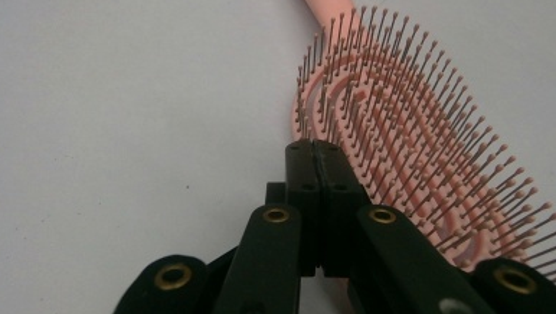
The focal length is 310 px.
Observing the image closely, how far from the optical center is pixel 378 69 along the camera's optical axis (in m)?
0.16

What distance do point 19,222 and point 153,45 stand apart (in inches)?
4.28

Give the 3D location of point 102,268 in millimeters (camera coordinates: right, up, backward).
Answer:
(-63, -40, -113)

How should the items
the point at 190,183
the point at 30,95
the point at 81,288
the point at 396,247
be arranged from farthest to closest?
the point at 30,95
the point at 190,183
the point at 81,288
the point at 396,247

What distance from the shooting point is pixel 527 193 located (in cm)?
12.8

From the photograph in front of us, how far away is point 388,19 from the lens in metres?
0.19

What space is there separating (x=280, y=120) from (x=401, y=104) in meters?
0.06

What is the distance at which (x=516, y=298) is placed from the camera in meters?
0.05

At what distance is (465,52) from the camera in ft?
0.58

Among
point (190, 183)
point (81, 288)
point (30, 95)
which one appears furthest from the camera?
point (30, 95)

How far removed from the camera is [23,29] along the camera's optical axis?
186mm

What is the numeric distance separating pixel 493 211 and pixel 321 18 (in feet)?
0.42

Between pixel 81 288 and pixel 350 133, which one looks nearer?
pixel 81 288

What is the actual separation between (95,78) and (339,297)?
0.16 meters

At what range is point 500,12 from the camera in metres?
0.20

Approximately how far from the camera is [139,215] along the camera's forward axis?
0.12 metres

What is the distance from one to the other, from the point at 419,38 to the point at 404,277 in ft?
0.56

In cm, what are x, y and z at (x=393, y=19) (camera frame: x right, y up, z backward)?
(6.7, 8.0, -17.9)

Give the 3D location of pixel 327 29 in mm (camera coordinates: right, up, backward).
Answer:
(27, 69, -170)

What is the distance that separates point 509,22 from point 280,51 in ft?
0.48

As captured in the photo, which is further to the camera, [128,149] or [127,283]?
[128,149]

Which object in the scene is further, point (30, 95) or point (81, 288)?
point (30, 95)

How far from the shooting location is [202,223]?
0.12 metres
